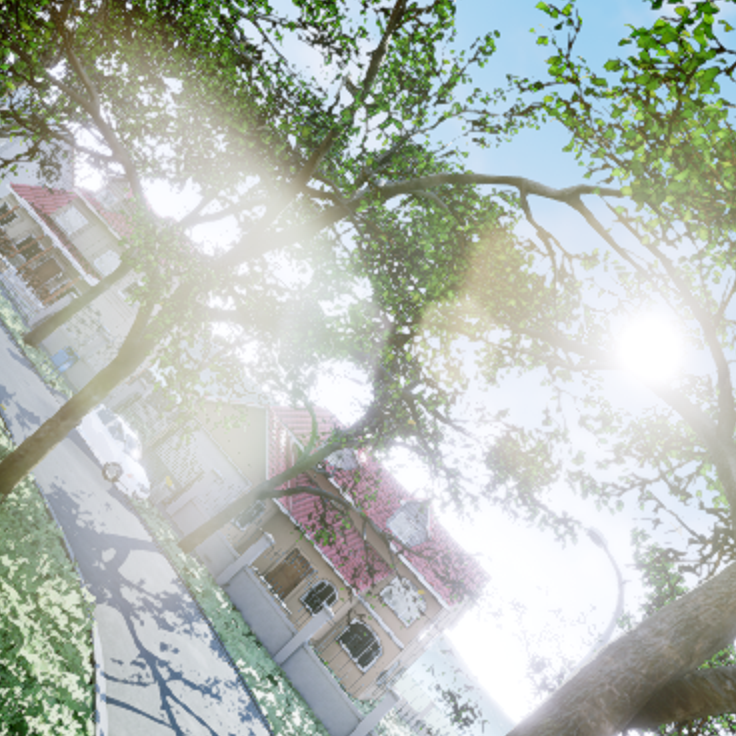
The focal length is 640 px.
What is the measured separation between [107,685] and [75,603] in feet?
5.81

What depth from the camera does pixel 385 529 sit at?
35.3 meters

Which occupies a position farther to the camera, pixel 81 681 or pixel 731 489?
pixel 81 681

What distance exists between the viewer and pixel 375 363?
1294cm

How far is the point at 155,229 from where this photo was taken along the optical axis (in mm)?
9311

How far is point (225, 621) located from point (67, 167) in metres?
47.9

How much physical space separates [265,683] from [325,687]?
3920 millimetres

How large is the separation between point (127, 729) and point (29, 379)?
53.2 ft

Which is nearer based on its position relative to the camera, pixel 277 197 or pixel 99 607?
pixel 99 607

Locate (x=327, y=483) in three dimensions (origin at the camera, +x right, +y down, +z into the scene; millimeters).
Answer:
(-2204, 6459, 37190)

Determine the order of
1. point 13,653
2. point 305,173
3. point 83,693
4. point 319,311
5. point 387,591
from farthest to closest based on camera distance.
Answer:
point 387,591 → point 319,311 → point 305,173 → point 83,693 → point 13,653

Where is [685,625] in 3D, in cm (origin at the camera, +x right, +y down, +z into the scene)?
(218, 174, 434)

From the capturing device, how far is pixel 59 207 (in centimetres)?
4467

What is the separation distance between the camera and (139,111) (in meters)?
25.7

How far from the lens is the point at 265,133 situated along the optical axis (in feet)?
48.5

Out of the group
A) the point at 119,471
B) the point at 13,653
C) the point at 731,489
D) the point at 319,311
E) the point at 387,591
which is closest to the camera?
the point at 731,489

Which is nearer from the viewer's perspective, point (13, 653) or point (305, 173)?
point (13, 653)

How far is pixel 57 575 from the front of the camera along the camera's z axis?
12360 mm

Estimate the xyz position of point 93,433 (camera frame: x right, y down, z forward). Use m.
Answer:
(-9.43, 2.17, 22.91)

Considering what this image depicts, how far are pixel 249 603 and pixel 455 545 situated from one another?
17.4 meters

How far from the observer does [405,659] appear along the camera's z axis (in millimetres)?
36243

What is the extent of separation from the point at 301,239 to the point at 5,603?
850 cm

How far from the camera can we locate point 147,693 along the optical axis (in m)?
12.1
